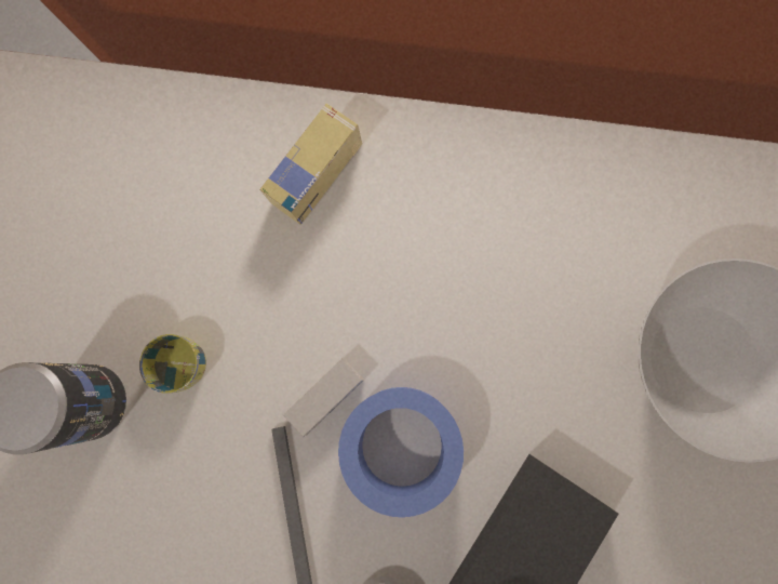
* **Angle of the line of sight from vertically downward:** 8°
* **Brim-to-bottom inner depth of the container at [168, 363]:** 27 mm
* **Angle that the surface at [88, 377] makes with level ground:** 90°
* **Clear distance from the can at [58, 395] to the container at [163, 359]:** 31 mm
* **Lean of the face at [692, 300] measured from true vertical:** 33°
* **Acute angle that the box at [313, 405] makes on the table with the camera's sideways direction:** 44°
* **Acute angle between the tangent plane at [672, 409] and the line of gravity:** 32°
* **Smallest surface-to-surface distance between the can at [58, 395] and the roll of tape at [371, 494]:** 218 mm
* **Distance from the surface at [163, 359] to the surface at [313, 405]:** 161 mm
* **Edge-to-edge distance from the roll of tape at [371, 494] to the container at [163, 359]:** 150 mm
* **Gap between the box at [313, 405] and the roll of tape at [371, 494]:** 15 mm
